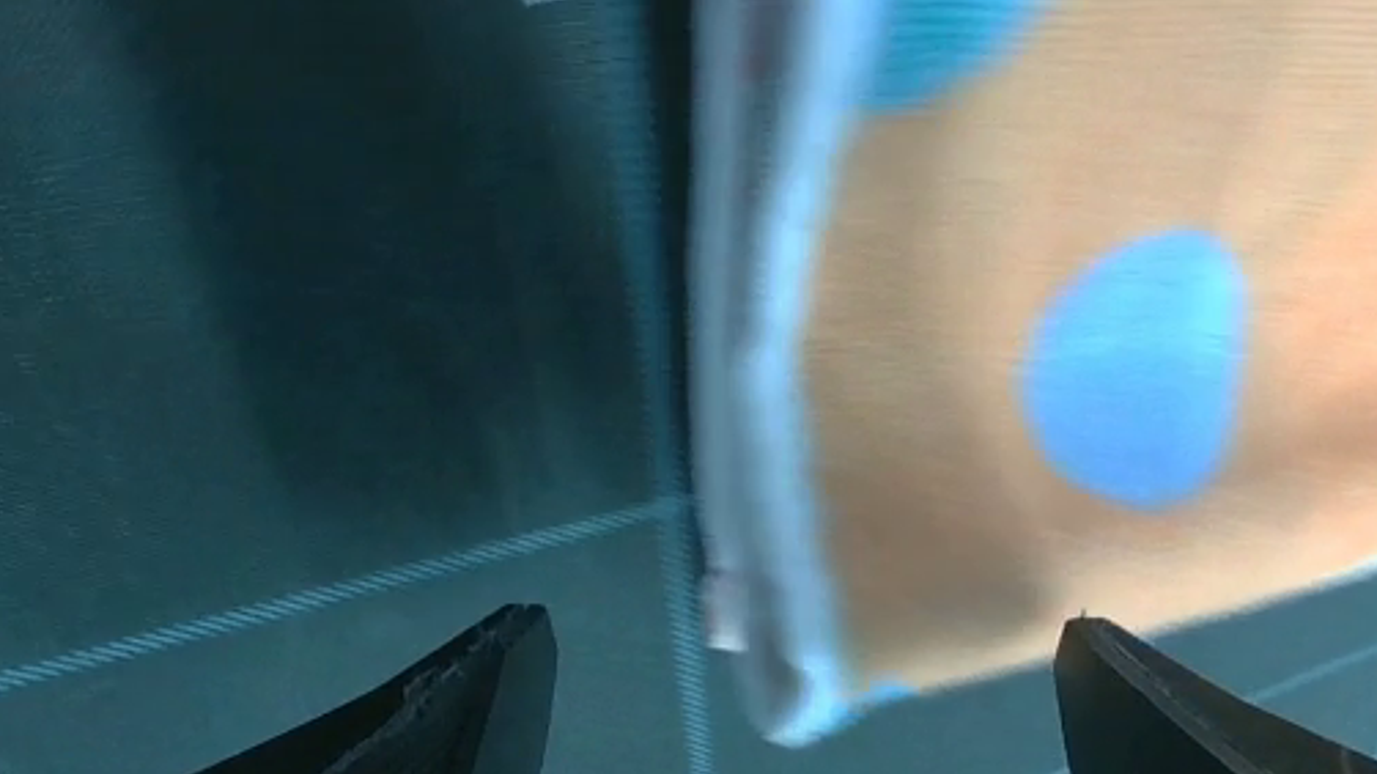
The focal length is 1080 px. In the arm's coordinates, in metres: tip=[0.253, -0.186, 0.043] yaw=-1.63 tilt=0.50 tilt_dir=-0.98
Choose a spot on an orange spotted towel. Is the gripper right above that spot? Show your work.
Orange spotted towel: pixel (1200, 218)
Where the gripper would land: (785, 603)
Error right in the picture ≈ 0.066 m
Error up in the picture ≈ 0.047 m
Picture right, in the arm's axes = (cos(yaw), sin(yaw)) = (cos(-1.63), sin(-1.63)) = (-0.059, -0.998)
Picture up, in the arm's axes = (-sin(yaw), cos(yaw)) = (0.998, -0.059)
Move = error right × picture right + error up × picture up = 0.066 × (-0.059, -0.998) + 0.047 × (0.998, -0.059) = (0.043, -0.069) m
Target = tip + move = (0.253, -0.186) + (0.043, -0.069) = (0.296, -0.255) m
Length of the move = √(0.043² + (-0.069)²) = 0.081 m
Lined up (within 0.02 m)? 0.081 ≥ 0.02, so no
